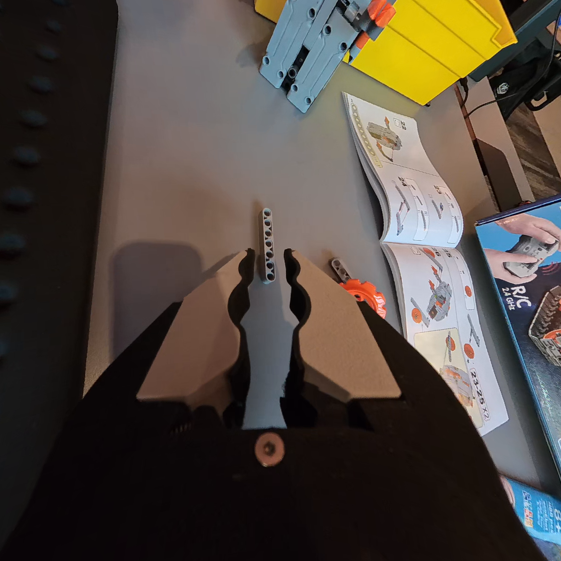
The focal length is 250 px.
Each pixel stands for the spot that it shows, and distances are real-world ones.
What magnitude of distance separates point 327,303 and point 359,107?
11.39 inches

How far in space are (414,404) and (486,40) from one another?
40.9 centimetres

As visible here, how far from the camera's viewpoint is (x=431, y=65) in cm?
30.2

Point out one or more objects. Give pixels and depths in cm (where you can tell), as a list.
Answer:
- blue box (533, 298): 26.3 cm
- yellow bin (429, 37): 27.0 cm
- grey assembled model (312, 37): 19.1 cm
- open instruction booklet (422, 249): 26.3 cm
- orange gear (365, 296)
- black studded mat (31, 168): 11.2 cm

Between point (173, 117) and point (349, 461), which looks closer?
point (349, 461)

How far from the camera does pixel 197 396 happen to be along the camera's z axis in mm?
64

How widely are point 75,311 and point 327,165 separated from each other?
0.733ft

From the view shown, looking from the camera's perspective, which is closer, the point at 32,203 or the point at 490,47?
the point at 32,203

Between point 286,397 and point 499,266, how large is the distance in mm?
277

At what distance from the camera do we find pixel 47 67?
4.92 inches

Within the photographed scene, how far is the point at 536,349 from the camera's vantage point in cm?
26.0

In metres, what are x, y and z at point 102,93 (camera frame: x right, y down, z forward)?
(-0.104, -0.109, 0.142)

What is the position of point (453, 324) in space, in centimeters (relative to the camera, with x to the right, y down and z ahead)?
(17.2, 4.3, 25.8)

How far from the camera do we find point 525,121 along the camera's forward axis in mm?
3330

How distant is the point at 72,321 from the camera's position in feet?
0.36

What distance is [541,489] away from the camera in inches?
10.29

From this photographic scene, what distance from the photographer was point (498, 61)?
0.47m

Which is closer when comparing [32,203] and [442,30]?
[32,203]
